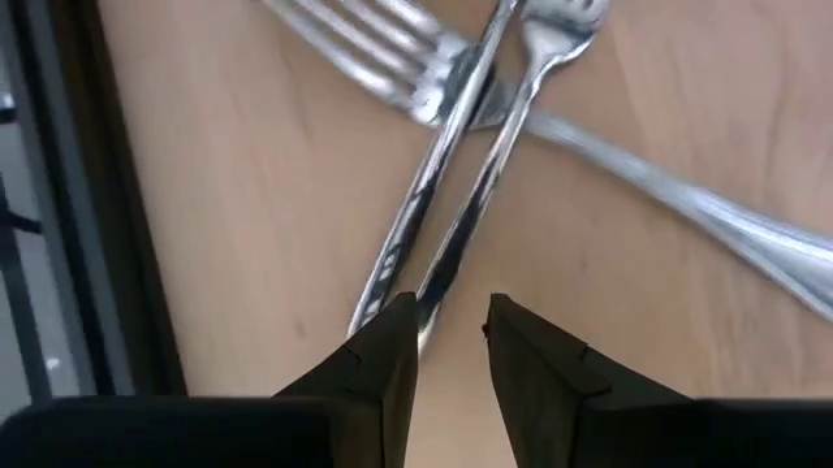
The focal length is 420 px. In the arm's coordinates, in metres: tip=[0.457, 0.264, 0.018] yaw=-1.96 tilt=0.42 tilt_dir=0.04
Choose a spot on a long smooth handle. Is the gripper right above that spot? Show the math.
Long smooth handle: at (790, 254)
Where the gripper would land: (464, 304)
Error right in the picture ≈ 0.086 m
Error up in the picture ≈ 0.015 m
Picture right, in the arm's axes = (cos(yaw), sin(yaw)) = (cos(-1.96), sin(-1.96)) = (-0.379, -0.925)
Picture up, in the arm's axes = (-sin(yaw), cos(yaw)) = (0.925, -0.379)
Move = error right · picture right + error up · picture up = 0.086 · (-0.379, -0.925) + 0.015 · (0.925, -0.379) = (-0.019, -0.085) m
Goal = tip + move = (0.457, 0.264) + (-0.019, -0.085) = (0.438, 0.179) m
Distance to move = √((-0.019)² + (-0.085)²) = 0.087 m
Lined up (within 0.02 m)? 0.087 ≥ 0.02, so no
